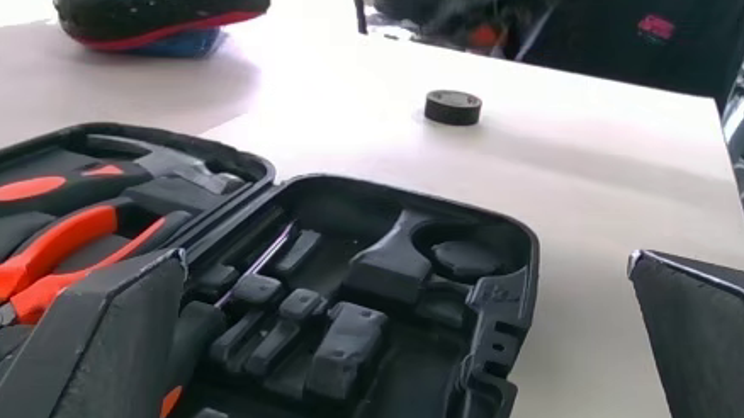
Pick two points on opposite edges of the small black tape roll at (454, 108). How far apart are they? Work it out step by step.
Actual size ≈ 4.6 cm
Edge pixels: (426, 105), (480, 111)
Apparent size = √((480 − 426)² + (111 − 105)²) = 54 px
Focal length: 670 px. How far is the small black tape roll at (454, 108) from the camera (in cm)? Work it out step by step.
Depth = focal length × actual size ÷ apparent size = 670 × 4.6 ÷ 54 = 57.1 cm
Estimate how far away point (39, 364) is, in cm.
6.6
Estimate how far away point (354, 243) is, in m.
0.350
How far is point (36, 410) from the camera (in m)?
0.061
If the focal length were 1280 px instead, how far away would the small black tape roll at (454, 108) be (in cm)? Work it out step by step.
Depth = focal length × actual size ÷ apparent size = 1280 × 4.6 ÷ 54 = 109.0 cm
